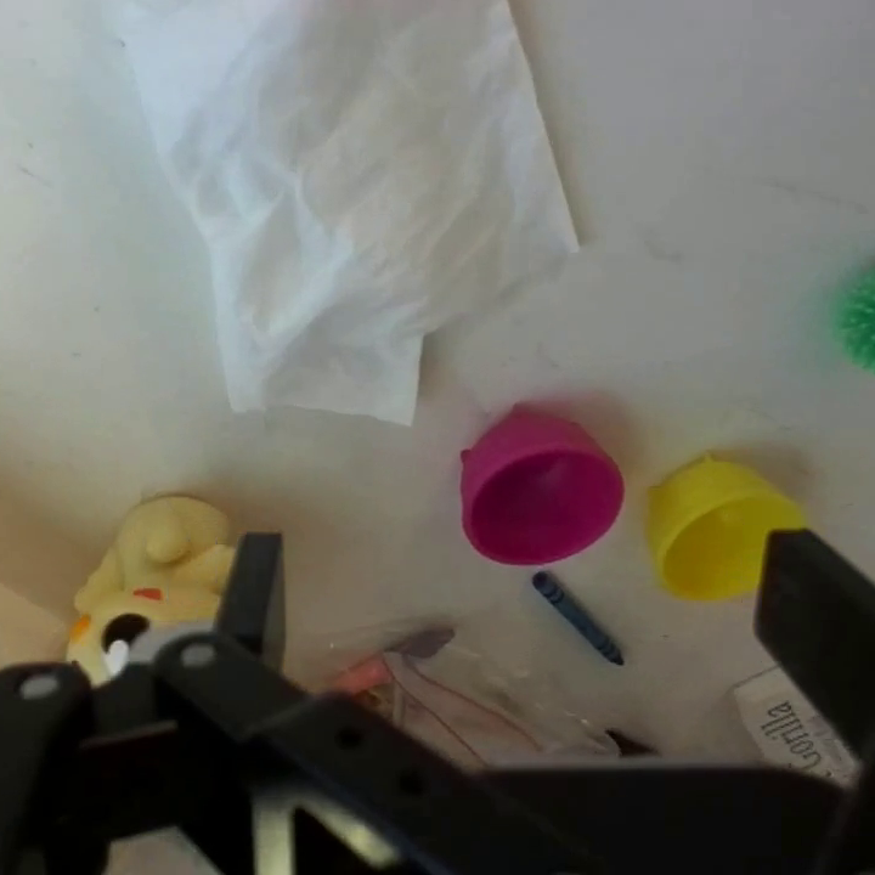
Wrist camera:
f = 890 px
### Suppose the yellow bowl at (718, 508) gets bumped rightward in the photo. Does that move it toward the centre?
no

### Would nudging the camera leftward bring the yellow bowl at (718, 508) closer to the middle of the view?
no

